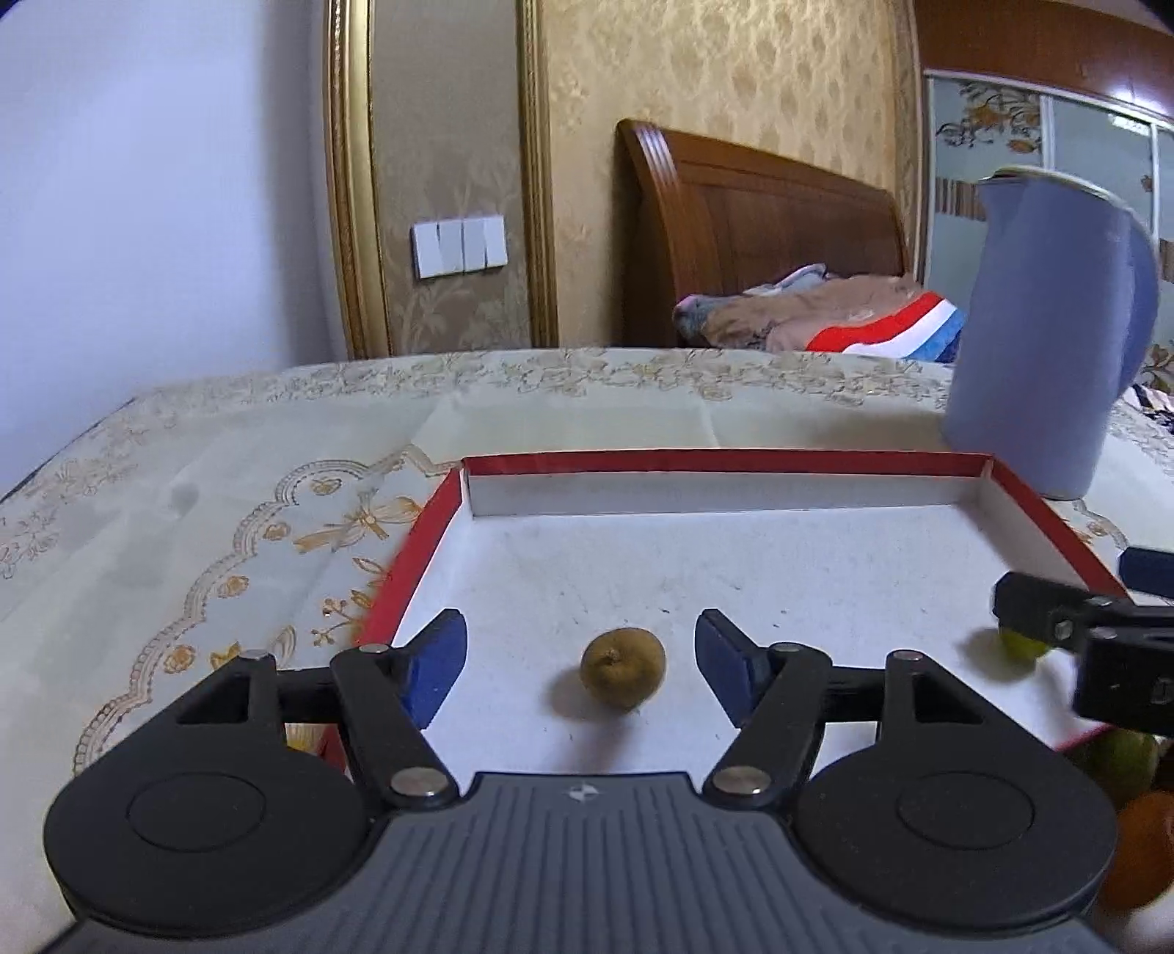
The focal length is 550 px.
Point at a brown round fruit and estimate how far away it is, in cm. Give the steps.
Location: (621, 671)
Edge pixels: (593, 696), (654, 635)
Apparent span = √((654 - 593)² + (696 - 635)²) = 86 px
Real span ≈ 2.9 cm
Depth = focal length · real span / apparent span = 550 · 2.9 / 86 = 18.5 cm
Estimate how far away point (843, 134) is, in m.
1.657
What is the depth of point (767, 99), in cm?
131.0
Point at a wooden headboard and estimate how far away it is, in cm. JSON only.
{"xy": [731, 220], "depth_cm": 121.5}
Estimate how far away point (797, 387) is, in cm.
46.7
